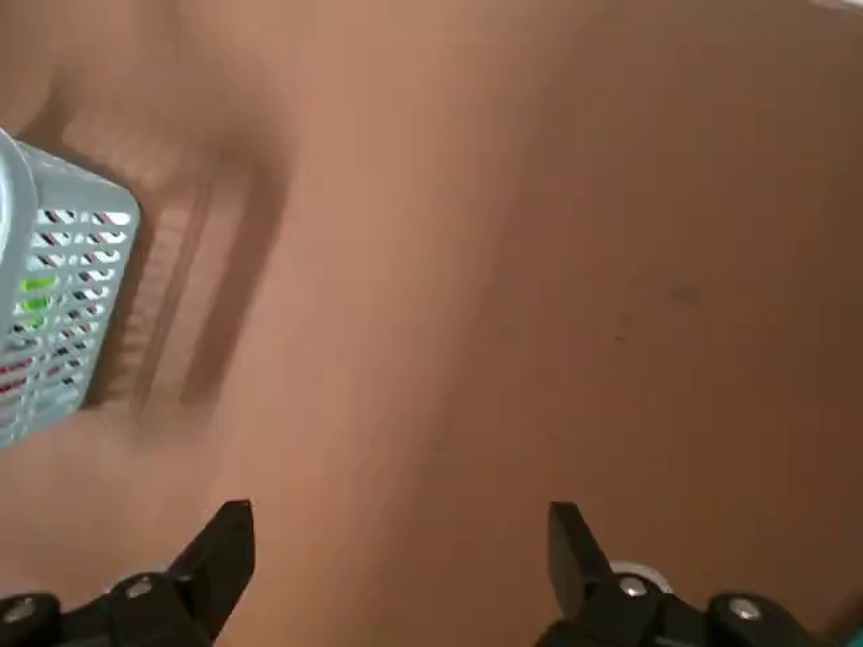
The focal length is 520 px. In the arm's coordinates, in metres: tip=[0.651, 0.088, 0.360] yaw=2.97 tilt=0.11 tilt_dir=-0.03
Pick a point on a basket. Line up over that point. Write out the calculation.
Basket: pixel (61, 310)
Where the gripper would land: (466, 334)
Gap right in the picture ≈ -0.352 m
Gap up in the picture ≈ 0.029 m
Picture right, in the arm's axes = (cos(yaw), sin(yaw)) = (cos(2.97), sin(2.97)) = (-0.985, 0.171)
Picture up, in the arm's axes = (-sin(yaw), cos(yaw)) = (-0.171, -0.985)
Move = gap right × picture right + gap up × picture up = -0.352 × (-0.985, 0.171) + 0.029 × (-0.171, -0.985) = (0.342, -0.089) m
New position = tip + move = (0.651, 0.088) + (0.342, -0.089) = (0.993, -0.001) m
Distance to move = √(0.342² + (-0.089)²) = 0.353 m
Lined up before moving (within 0.02 m)? 0.353 ≥ 0.02, so no
